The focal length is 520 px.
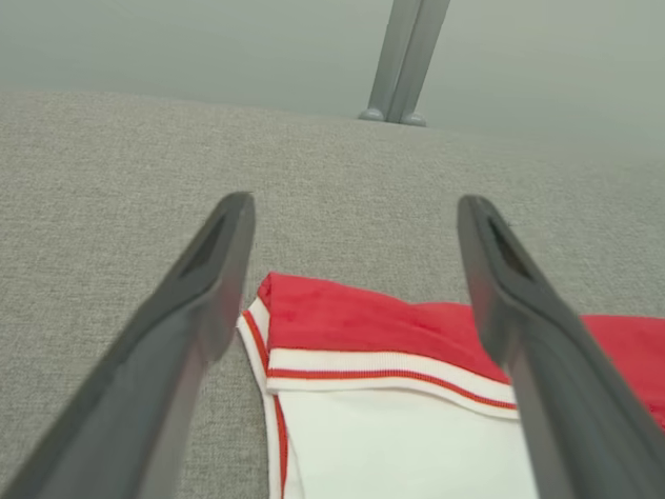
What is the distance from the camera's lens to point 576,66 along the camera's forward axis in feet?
2.42

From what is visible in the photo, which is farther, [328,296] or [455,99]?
[455,99]

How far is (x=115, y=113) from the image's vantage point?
14.99 inches

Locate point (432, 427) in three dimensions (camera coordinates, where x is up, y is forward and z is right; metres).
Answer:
(-0.073, 0.220, 0.042)

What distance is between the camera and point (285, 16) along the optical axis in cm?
64.4

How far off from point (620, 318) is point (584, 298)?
0.077ft

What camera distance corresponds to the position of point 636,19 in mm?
695

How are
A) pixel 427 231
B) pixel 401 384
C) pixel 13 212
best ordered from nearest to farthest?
pixel 401 384 < pixel 13 212 < pixel 427 231

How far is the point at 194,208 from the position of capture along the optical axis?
0.30 metres

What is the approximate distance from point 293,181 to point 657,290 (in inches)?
9.57

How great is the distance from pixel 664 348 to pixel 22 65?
0.76 metres

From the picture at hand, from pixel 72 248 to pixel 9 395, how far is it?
82 millimetres

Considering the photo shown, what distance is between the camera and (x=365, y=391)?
8.94 inches

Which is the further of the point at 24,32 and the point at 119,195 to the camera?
the point at 24,32

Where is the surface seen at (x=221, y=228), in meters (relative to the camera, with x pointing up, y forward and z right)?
(0.004, 0.093, -0.020)

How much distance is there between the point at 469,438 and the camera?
21.8cm

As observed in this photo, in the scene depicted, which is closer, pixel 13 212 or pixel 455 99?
pixel 13 212

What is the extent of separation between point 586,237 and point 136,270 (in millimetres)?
290

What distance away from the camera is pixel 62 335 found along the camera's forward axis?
22.8cm

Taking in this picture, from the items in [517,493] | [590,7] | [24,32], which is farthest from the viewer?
[590,7]

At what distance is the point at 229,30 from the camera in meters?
0.65

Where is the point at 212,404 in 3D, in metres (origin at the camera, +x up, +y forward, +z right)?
(-0.063, 0.218, -0.049)

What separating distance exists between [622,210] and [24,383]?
0.41 meters
